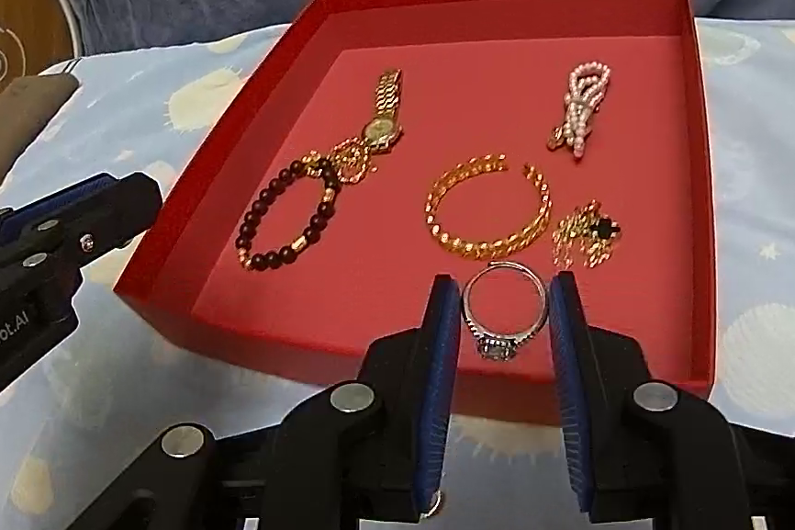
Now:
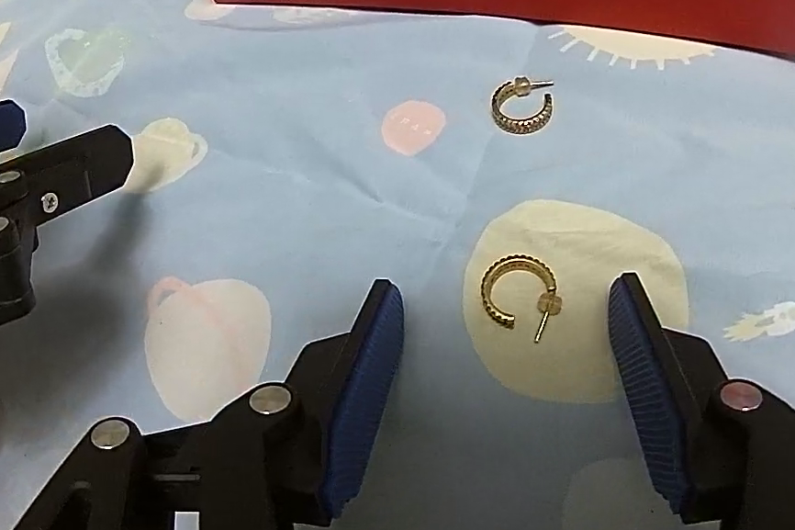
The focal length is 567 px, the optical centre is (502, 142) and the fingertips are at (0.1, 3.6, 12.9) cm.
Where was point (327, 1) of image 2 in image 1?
[260, 367]
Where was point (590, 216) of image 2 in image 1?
out of view
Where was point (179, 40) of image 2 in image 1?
[151, 382]
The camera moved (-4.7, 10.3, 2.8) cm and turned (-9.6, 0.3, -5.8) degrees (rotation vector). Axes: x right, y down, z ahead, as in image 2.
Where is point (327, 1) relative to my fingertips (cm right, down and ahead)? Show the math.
In image 1: (260, 367)
Lens distortion: too large to triangulate
Depth by eye ~ 20.0 cm
Right of the camera ~ -6.5 cm
Down from the camera ~ -5.3 cm
Offset = (right, down, depth) - fingertips = (-6.5, -5.3, 20.0) - (0.1, 3.6, 12.9) = (-6.6, -8.9, 7.1) cm
Is that point where the fingertips would close? no
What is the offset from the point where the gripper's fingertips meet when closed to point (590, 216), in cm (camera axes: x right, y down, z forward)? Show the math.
In image 1: out of view, so can't triangulate
Depth by eye ~ 14.0 cm
Right of the camera = (x - centre x) * depth / focal length = (590 - 502) * 14.0 / 567 = 2.2 cm
Down from the camera = (y - centre y) * depth / focal length = (216 - 142) * 14.0 / 567 = 1.8 cm
Offset = (right, down, depth) - fingertips = (2.2, 1.8, 14.0) - (0.1, 3.6, 12.9) = (2.1, -1.8, 1.1) cm
Is that point where the fingertips would close? no
